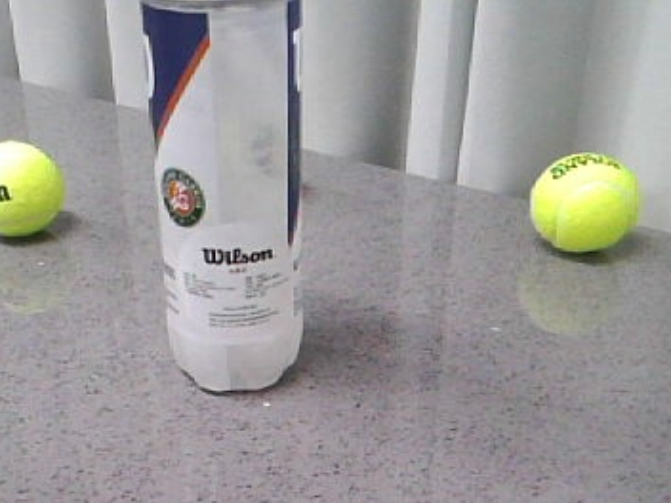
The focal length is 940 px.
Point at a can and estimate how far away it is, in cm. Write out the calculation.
Location: (229, 176)
Opposite edges: (154, 183), (301, 172)
Span in the image = √((301 − 154)² + (183 − 172)²) = 147 px
Real span ≈ 7.2 cm
Depth = focal length × real span / span in the image = 940 × 7.2 / 147 = 46.0 cm
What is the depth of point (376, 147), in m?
0.808
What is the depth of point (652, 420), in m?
0.481
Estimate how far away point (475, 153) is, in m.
0.742
